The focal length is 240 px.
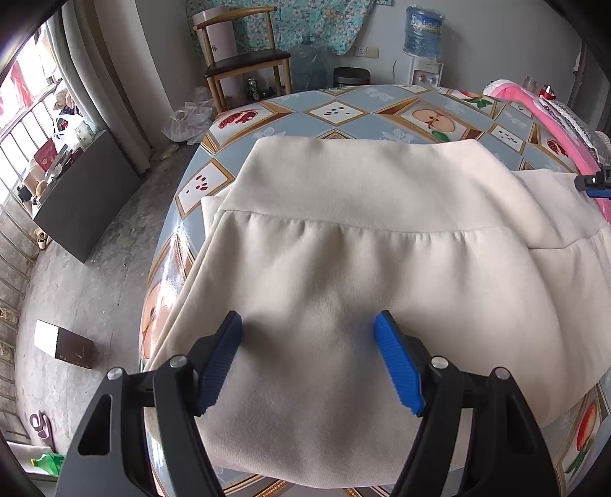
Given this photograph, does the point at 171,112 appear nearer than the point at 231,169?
No

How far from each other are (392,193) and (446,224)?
0.133 ft

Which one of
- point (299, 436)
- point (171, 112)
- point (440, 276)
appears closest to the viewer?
point (299, 436)

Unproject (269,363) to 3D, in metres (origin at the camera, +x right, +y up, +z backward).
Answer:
(-0.017, -0.050, -0.102)

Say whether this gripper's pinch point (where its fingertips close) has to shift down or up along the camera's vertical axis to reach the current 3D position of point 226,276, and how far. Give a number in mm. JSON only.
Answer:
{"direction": "up", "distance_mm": 24}

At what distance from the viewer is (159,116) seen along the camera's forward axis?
1036 millimetres

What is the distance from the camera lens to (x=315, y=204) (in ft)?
0.468

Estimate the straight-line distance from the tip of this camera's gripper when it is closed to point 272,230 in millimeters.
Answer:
54

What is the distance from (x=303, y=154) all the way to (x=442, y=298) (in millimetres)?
137

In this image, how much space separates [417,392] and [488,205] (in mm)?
141

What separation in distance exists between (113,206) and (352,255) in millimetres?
1321

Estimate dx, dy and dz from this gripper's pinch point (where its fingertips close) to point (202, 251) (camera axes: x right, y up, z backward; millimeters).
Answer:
(-62, 38, -3)

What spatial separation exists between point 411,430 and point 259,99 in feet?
5.919

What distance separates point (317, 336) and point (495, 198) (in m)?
0.162

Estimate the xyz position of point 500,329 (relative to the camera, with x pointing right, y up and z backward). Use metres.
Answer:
(0.112, -0.042, -0.096)

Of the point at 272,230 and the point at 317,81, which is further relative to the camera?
the point at 317,81

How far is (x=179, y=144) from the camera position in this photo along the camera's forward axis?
1.167 m

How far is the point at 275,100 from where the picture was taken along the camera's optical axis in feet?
1.061

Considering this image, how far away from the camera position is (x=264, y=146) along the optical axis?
17.6 cm

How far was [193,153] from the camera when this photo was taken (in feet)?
3.600

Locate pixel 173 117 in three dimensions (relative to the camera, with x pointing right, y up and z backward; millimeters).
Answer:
(-759, 800, -1014)

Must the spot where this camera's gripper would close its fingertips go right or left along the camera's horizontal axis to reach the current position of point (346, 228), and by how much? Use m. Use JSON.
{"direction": "right", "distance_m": 0.023}

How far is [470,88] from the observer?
1.203 meters

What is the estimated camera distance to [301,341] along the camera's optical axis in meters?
0.106

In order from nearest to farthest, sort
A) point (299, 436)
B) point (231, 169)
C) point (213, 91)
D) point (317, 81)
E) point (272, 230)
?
point (299, 436) → point (272, 230) → point (231, 169) → point (213, 91) → point (317, 81)

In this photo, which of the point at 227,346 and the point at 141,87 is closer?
the point at 227,346

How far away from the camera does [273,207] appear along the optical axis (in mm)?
144
